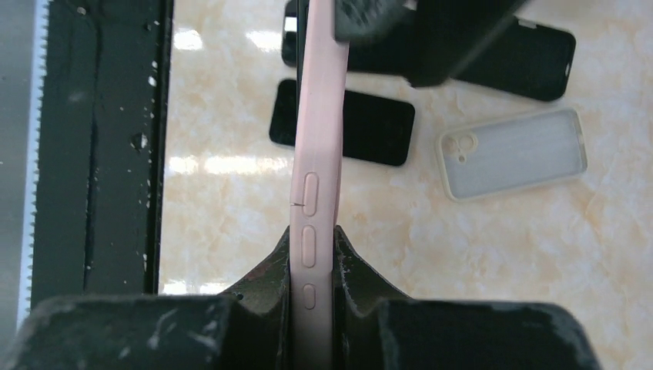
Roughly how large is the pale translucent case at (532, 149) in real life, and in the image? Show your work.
True size: about 16.1 cm
Endpoints: (439, 168), (583, 139)
Apparent size = sqrt((583 - 439)^2 + (168 - 139)^2) = 147 px
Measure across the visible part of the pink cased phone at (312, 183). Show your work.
True size: about 1.3 cm
Endpoints: (292, 183), (339, 185)
Apparent size = sqrt((339 - 292)^2 + (185 - 183)^2) = 47 px
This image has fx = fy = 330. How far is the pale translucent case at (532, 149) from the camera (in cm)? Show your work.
Distance from the camera = focal length * true size / apparent size = 330 * 16.1 / 147 = 36.1 cm
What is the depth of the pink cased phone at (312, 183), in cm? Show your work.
Distance from the camera = focal length * true size / apparent size = 330 * 1.3 / 47 = 9.1 cm
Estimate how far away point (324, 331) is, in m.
0.090
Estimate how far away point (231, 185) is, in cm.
35.1
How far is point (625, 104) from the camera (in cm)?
35.5
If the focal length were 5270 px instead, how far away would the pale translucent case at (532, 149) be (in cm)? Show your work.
Distance from the camera = focal length * true size / apparent size = 5270 * 16.1 / 147 = 577.2 cm
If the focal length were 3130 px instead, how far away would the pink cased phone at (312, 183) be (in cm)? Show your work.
Distance from the camera = focal length * true size / apparent size = 3130 * 1.3 / 47 = 86.6 cm
